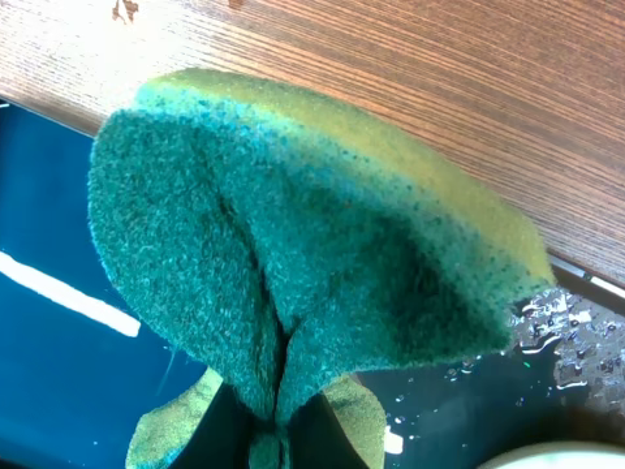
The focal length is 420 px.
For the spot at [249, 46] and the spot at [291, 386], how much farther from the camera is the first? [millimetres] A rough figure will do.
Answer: 152
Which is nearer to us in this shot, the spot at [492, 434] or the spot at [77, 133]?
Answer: spot at [77, 133]
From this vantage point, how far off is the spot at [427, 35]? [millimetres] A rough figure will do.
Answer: 229
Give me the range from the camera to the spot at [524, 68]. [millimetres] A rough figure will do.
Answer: 235
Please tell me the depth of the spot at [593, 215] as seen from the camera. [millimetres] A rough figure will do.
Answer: 258
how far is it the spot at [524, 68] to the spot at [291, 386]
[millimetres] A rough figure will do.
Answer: 229
